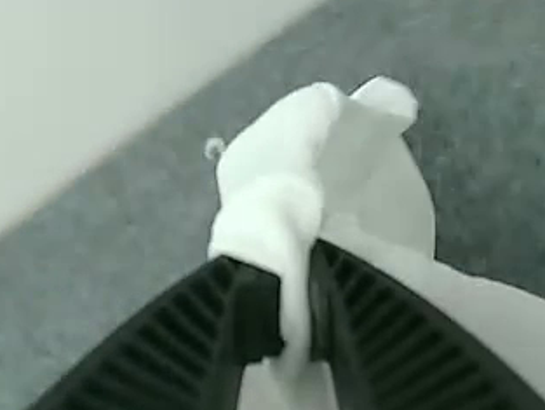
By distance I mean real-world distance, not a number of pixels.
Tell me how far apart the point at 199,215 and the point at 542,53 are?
0.204m

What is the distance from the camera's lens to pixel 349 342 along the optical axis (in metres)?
0.109

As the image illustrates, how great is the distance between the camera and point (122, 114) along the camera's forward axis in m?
0.472

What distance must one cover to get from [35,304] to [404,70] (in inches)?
9.16

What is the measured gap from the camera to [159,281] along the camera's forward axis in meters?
0.411

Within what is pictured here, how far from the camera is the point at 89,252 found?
434 mm

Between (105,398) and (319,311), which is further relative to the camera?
(319,311)

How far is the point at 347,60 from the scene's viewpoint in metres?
0.447

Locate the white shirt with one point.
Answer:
[366, 185]

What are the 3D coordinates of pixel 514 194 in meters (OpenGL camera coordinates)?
(0.117, 0.005, -0.375)

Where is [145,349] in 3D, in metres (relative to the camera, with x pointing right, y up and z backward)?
(-0.016, -0.018, -0.105)

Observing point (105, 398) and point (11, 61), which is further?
point (11, 61)

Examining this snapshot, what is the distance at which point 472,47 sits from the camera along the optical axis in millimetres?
424

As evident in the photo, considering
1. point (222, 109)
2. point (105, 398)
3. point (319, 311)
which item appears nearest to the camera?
point (105, 398)

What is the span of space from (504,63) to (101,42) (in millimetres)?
222

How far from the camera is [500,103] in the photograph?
402 mm

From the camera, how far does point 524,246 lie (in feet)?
1.188

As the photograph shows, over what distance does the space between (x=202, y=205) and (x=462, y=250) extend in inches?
5.56
